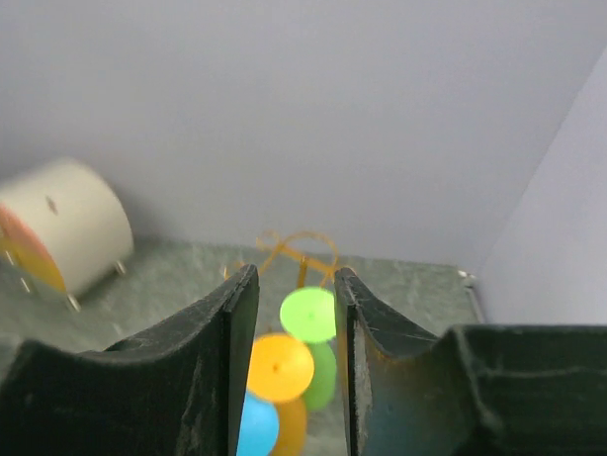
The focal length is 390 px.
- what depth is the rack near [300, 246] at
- 1.000 m
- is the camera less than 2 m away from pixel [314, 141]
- Yes
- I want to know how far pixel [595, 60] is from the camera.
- 0.653 m
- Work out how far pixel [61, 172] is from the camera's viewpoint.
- 0.764 m
